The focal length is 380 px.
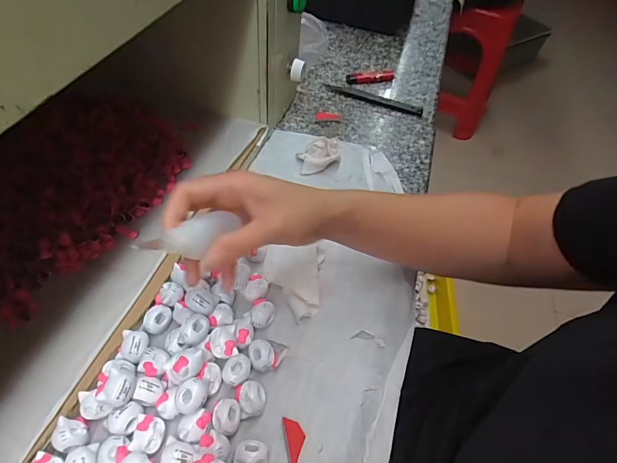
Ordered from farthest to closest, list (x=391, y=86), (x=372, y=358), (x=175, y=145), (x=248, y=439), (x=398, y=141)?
1. (x=391, y=86)
2. (x=398, y=141)
3. (x=175, y=145)
4. (x=372, y=358)
5. (x=248, y=439)

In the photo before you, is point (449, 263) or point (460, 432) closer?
point (460, 432)

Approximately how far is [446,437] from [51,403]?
31.1cm

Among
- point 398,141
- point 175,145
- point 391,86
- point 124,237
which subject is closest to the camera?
point 124,237

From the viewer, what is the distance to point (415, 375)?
0.431m

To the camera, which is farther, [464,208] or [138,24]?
[464,208]

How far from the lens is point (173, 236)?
0.227m

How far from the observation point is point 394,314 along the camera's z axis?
0.365 metres

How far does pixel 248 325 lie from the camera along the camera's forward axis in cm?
32.0

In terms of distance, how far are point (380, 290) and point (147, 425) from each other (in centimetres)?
23.5

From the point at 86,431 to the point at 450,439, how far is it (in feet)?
0.922

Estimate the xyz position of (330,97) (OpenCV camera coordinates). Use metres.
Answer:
(0.033, -0.208, 0.608)

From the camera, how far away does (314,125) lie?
1.805 feet

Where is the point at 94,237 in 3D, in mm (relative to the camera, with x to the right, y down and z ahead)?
(-206, 6, 358)

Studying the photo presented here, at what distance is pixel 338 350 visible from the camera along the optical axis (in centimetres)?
33.3

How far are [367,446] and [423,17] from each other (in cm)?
94.9

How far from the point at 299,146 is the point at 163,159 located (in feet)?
0.568

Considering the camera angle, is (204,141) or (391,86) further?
(391,86)

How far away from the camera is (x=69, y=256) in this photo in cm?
34.2

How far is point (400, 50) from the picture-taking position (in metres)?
0.782

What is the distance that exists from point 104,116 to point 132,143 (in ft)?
0.186

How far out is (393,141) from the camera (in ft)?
1.817

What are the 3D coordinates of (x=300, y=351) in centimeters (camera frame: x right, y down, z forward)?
(-0.7, 10.4, 32.8)
